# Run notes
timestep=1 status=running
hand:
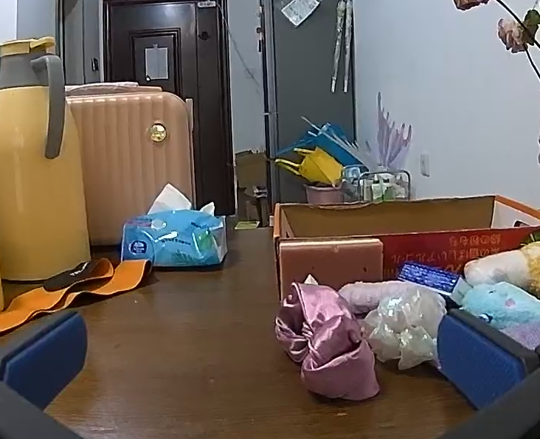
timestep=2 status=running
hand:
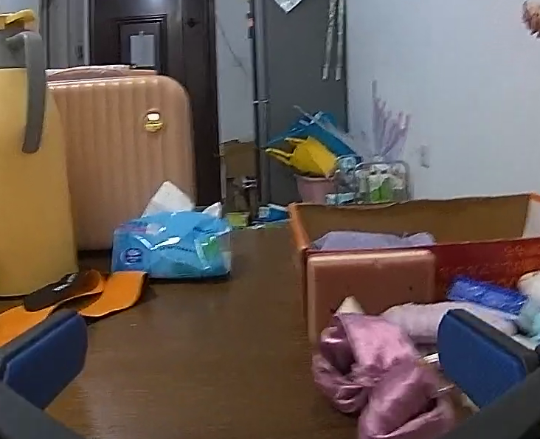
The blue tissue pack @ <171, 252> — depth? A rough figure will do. 2 feet
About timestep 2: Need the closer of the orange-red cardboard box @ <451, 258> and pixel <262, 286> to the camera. the orange-red cardboard box @ <451, 258>
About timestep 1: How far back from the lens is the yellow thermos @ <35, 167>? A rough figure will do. 2 feet
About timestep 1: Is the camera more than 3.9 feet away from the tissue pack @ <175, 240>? no
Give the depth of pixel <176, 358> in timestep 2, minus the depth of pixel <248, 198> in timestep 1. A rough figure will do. -14 feet
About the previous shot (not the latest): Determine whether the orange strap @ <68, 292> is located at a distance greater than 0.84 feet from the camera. yes
